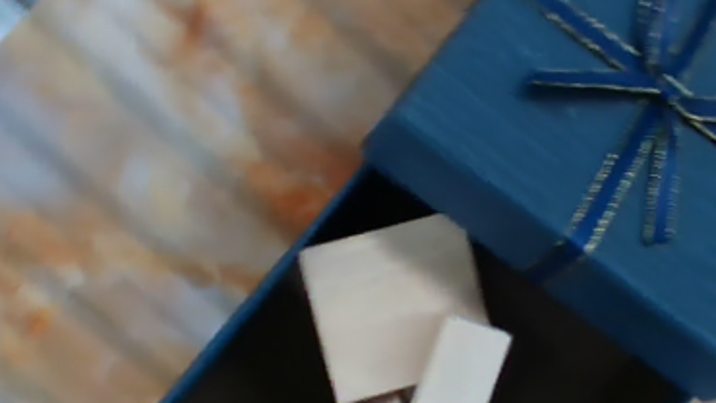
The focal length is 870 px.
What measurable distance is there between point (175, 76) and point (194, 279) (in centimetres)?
8.5

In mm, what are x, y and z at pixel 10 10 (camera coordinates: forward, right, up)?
(382, -140, 77)

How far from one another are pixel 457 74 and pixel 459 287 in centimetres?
7.8

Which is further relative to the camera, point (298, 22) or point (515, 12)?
point (298, 22)

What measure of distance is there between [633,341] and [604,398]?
87 mm

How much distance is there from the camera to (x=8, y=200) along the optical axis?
1.259ft

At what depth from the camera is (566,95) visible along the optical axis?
0.29m

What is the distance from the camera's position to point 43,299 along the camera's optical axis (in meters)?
0.38

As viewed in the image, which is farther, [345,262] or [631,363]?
[631,363]

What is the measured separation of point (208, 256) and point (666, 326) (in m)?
0.20

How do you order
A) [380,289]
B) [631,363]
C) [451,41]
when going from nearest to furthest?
[451,41]
[380,289]
[631,363]

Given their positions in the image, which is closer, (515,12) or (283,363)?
(515,12)

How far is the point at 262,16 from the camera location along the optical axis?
37.6cm

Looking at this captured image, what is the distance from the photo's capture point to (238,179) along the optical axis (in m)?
0.38

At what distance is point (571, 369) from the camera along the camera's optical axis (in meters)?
0.37

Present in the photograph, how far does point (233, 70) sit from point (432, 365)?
0.508 feet

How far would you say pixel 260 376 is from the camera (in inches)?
14.82

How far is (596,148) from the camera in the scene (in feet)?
0.95

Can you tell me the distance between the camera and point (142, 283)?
0.38m

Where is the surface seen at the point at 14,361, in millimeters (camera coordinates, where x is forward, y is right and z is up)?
(385, -143, -67)

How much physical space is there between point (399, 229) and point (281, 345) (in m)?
0.09

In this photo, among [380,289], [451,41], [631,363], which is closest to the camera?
[451,41]

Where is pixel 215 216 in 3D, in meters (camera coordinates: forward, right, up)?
(0.380, -0.060, -0.006)
